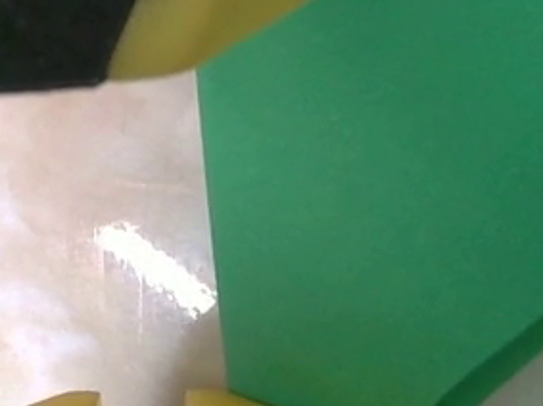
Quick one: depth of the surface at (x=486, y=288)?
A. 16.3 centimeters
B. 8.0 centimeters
B

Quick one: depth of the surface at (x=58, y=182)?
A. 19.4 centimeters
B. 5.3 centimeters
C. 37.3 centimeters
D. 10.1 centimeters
D

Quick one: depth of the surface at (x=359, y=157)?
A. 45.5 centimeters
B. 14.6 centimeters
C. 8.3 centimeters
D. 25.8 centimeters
C

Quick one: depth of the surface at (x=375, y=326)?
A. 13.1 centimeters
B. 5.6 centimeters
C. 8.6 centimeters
C

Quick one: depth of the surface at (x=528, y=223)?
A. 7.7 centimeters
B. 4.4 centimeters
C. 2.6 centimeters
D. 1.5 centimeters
A

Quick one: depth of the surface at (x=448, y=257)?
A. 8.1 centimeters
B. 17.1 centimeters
A

